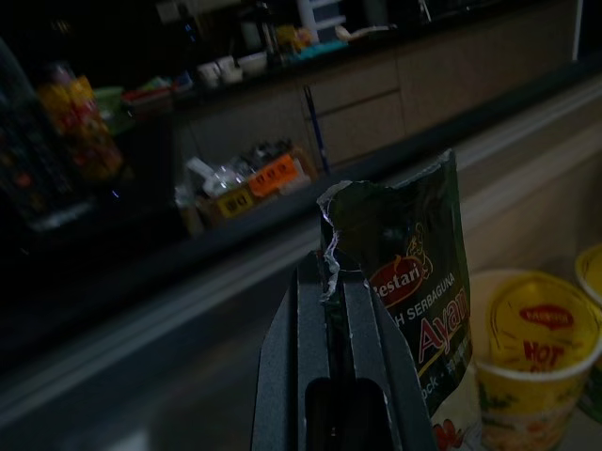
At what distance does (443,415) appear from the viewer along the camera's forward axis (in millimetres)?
135

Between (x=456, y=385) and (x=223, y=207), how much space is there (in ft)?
2.497

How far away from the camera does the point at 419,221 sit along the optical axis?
4.84 inches

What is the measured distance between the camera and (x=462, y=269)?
144 mm

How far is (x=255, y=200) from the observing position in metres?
0.880

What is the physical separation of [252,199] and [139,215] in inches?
20.91

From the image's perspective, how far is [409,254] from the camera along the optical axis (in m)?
0.121

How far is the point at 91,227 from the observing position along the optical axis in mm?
349

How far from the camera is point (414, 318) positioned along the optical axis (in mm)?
123

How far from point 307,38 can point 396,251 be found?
1744mm

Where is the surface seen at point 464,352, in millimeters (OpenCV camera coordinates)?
(62, 48, 144)

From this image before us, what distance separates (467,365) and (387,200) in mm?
81

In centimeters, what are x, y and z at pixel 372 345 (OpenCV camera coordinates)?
(1.3, 2.2, 7.2)

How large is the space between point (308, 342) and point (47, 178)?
0.402m

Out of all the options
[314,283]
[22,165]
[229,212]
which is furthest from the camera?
[229,212]

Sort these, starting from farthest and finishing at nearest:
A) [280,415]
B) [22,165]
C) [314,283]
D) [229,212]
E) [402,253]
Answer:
1. [229,212]
2. [22,165]
3. [402,253]
4. [314,283]
5. [280,415]

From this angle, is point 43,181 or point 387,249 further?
point 43,181

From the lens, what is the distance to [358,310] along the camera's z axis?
7.8 centimetres

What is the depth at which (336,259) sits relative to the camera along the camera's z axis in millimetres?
96

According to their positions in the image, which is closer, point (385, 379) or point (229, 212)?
point (385, 379)

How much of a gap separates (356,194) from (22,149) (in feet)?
1.252

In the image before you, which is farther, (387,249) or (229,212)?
(229,212)

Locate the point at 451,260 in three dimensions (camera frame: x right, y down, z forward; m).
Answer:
(0.054, 0.012, 0.137)
